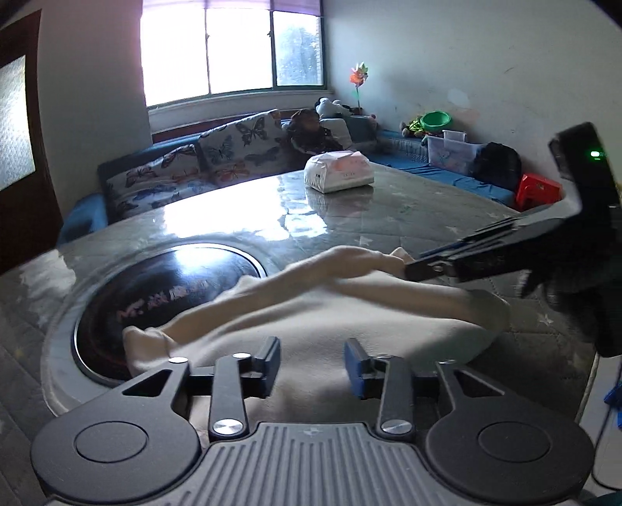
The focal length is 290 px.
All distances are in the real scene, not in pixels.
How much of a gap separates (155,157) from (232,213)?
154.0cm

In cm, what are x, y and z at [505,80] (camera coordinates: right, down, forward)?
(139.3, -140.2, 138.4)

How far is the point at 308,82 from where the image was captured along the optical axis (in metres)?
2.773

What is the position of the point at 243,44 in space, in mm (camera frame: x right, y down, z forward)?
(-697, -2316, 2178)

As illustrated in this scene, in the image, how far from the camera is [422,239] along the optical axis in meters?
0.368

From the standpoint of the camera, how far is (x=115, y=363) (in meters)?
0.209

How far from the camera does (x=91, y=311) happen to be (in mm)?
268

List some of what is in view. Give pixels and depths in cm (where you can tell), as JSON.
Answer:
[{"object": "cream-white soft cloth garment", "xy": [350, 308], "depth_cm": 21.4}, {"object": "round black glass cooktop", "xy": [163, 288]}]

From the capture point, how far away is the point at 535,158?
1.477 m

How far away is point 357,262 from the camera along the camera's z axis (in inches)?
10.38

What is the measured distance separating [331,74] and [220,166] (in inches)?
80.56

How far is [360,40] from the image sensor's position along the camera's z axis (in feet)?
7.213

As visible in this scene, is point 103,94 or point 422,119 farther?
point 422,119

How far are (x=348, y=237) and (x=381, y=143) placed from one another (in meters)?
2.395

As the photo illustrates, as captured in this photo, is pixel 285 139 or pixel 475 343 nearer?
pixel 475 343

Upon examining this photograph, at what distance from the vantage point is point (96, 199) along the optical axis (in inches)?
49.03

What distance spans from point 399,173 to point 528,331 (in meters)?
0.545

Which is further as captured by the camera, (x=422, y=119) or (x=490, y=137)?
(x=422, y=119)
